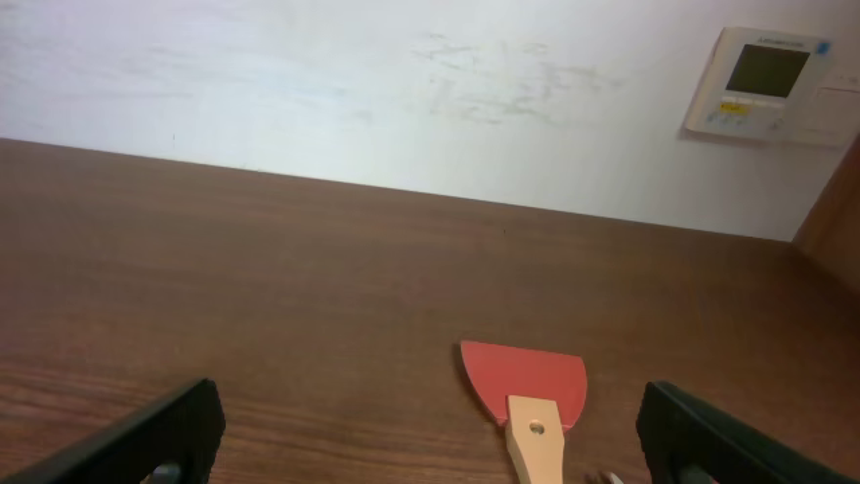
Could you estimate how far the scraper seen at (528,387) is from the camera (inches)? Leave out the unit.

12.4

Which way is the scraper seen at (528,387) from the fingertips, left or right, and how far (inches)? Leave out the unit. Count left as positive.

-2.9

